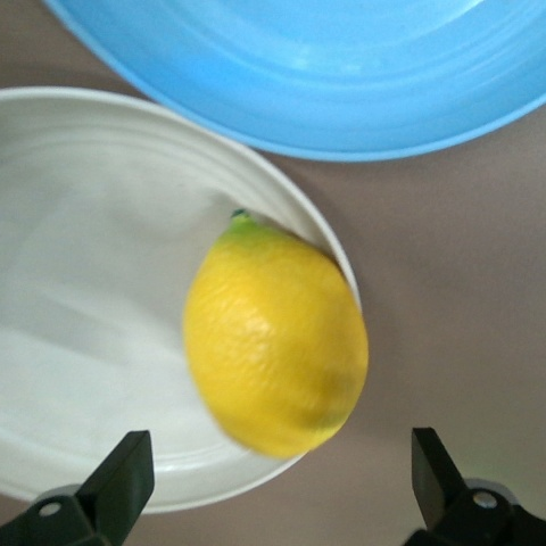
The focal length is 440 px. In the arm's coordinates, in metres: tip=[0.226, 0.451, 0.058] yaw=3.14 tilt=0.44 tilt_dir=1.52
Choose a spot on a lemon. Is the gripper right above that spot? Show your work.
Lemon: pixel (275, 336)
Where the gripper would land: (283, 435)
Error right in the image ~ -0.002 m
Error up in the image ~ 0.040 m
Image right, in the arm's axes = (cos(yaw), sin(yaw)) = (cos(3.14), sin(3.14)) = (-1.000, 0.002)
Image up, in the arm's axes = (-sin(yaw), cos(yaw)) = (-0.002, -1.000)
Move = error right * image right + error up * image up = -0.002 * (-1.000, 0.002) + 0.040 * (-0.002, -1.000) = (0.002, -0.040) m
Goal = tip + move = (0.226, 0.451) + (0.002, -0.040) = (0.228, 0.411) m
Length of the move = sqrt(0.002**2 + (-0.040)**2) = 0.040 m
Lined up (within 0.02 m)? 0.040 >= 0.02, so no
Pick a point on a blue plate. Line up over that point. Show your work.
Blue plate: pixel (333, 80)
Where the gripper would land: (283, 435)
Error right in the image ~ 0.018 m
Error up in the image ~ 0.116 m
Image right, in the arm's axes = (cos(yaw), sin(yaw)) = (cos(3.14), sin(3.14)) = (-1.000, 0.002)
Image up, in the arm's axes = (-sin(yaw), cos(yaw)) = (-0.002, -1.000)
Move = error right * image right + error up * image up = 0.018 * (-1.000, 0.002) + 0.116 * (-0.002, -1.000) = (-0.018, -0.116) m
Goal = tip + move = (0.226, 0.451) + (-0.018, -0.116) = (0.208, 0.335) m
Length of the move = sqrt((-0.018)**2 + (-0.116)**2) = 0.117 m
Already lined up (within 0.02 m)? 0.117 >= 0.02, so no
